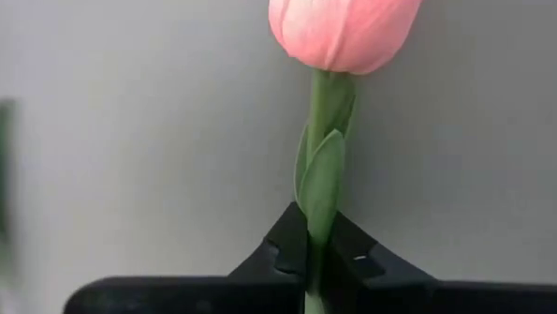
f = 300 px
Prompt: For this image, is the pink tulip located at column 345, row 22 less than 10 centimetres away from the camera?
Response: yep

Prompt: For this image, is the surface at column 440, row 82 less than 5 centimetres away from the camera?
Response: nope

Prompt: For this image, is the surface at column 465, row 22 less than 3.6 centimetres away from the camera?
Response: nope

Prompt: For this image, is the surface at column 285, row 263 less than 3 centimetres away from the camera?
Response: nope

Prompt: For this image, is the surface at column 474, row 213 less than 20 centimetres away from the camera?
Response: yep

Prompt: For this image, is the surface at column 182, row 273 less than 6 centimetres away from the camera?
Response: nope

